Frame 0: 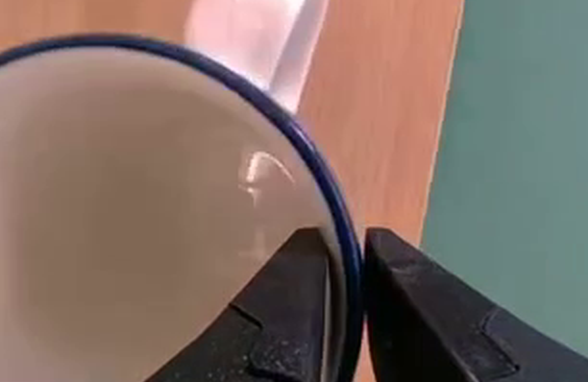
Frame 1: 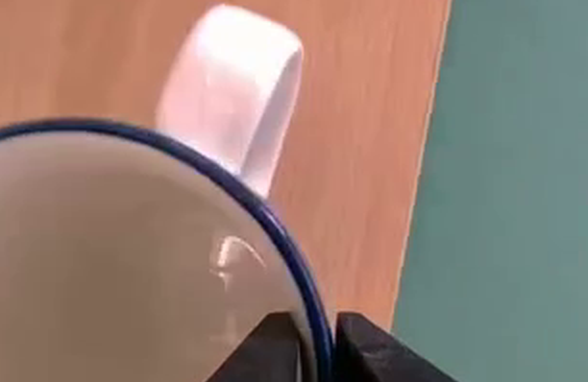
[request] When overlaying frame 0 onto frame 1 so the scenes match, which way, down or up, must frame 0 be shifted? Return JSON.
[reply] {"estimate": "down"}
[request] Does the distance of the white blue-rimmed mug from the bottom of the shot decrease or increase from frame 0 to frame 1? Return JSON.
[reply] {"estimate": "decrease"}
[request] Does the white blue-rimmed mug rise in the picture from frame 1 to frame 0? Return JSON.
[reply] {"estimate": "yes"}
